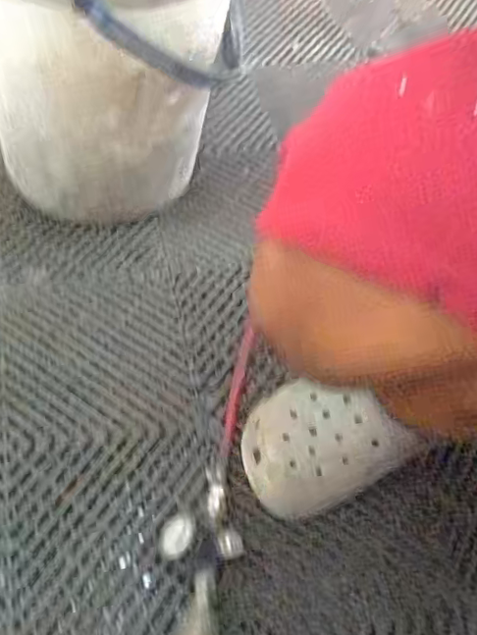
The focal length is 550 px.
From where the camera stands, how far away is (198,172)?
0.80 m

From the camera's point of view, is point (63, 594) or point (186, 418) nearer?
point (63, 594)

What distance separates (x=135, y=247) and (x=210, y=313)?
0.435 ft

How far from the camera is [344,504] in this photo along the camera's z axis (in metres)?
0.57

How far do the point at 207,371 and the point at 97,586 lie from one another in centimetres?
24.8

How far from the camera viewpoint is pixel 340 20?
3.618 feet

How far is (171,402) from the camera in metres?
0.59

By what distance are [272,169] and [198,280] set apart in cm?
24.7

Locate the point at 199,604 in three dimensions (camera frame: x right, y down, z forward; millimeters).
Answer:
(-35, 233, 442)

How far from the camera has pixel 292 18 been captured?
107.0cm

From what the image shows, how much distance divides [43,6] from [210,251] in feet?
1.14

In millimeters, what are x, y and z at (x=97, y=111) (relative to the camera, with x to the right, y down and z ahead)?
(-150, -213, 564)

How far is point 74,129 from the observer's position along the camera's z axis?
1.889 ft

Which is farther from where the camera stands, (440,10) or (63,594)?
(440,10)

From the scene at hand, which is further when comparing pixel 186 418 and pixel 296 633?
pixel 186 418

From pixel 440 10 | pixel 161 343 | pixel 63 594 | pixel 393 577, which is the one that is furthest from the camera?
pixel 440 10

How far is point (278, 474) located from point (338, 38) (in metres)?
0.87

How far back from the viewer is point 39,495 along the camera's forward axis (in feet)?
1.64

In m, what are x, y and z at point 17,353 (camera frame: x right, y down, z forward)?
(-0.246, 0.040, 0.574)

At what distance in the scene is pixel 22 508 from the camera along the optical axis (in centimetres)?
48.7

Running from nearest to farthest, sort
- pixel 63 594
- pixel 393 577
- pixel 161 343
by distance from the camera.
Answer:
pixel 63 594
pixel 393 577
pixel 161 343

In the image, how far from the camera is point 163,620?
0.47 metres

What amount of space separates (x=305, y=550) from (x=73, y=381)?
28.7cm
